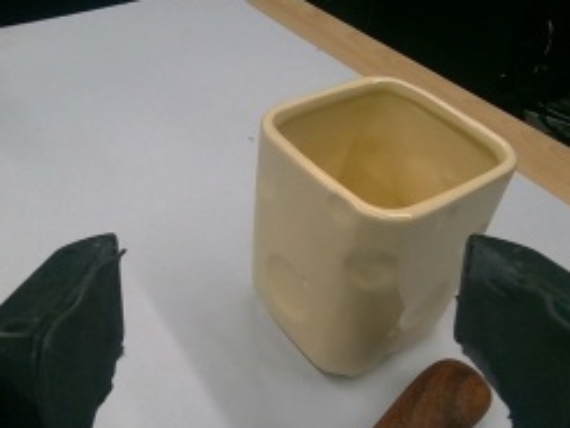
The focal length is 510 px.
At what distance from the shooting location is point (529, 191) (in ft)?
1.208

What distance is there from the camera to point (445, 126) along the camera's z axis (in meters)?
0.228

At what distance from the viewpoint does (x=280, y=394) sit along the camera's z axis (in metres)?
0.236

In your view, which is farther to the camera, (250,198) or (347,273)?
(250,198)

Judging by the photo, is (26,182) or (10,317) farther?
(26,182)

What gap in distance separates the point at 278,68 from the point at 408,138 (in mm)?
262

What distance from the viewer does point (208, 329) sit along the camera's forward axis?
0.259 metres

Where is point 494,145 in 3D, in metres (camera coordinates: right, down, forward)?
(0.083, -0.027, 0.209)

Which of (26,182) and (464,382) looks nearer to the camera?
(464,382)

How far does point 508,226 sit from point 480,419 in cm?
15.8

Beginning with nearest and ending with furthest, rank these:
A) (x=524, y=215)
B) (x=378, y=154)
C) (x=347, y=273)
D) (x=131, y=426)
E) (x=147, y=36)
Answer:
(x=347, y=273) < (x=131, y=426) < (x=378, y=154) < (x=524, y=215) < (x=147, y=36)

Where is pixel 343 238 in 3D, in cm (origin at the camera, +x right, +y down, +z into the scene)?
(2.0, 0.9, 18.2)

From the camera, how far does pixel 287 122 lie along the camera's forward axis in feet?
0.713

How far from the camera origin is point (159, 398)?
228mm

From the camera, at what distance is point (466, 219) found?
0.197 meters

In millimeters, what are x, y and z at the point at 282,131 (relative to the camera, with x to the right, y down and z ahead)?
(-1, -35, 218)

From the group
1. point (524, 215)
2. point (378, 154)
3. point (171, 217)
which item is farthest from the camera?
point (524, 215)

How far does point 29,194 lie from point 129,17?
0.291 meters

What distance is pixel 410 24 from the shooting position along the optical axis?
182.9 centimetres

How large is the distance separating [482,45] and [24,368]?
1.813 m

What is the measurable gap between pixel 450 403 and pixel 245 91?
31.1 cm

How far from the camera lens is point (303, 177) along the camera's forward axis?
0.187 m

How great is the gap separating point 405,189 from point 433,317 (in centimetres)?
6.4
